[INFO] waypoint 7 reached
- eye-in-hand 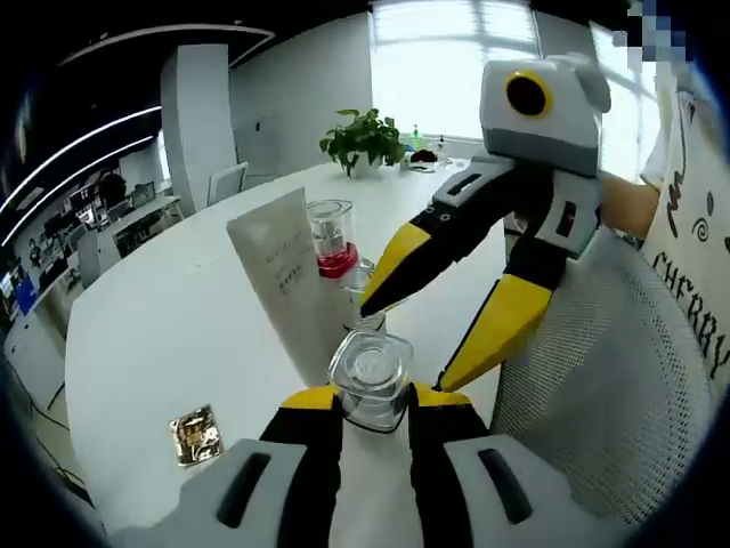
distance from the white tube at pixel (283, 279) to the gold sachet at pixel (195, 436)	21 cm
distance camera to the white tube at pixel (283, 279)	13 cm
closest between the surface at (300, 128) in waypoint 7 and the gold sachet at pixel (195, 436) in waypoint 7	The gold sachet at pixel (195, 436) in waypoint 7
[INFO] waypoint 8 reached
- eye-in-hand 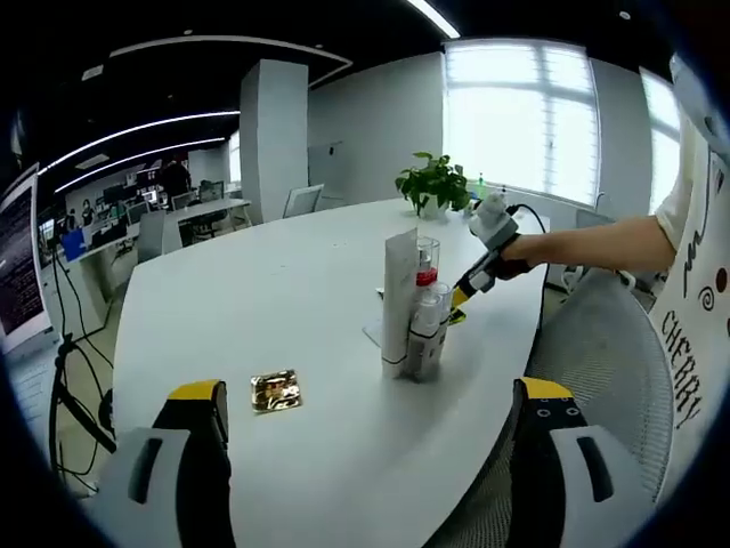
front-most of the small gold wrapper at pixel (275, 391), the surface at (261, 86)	The small gold wrapper at pixel (275, 391)
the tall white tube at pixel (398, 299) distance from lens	24 cm
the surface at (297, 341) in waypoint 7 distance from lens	15 cm
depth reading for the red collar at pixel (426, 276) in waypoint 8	27 cm
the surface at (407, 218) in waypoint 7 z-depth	58 cm
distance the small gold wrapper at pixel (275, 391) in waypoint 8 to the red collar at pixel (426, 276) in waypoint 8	24 cm
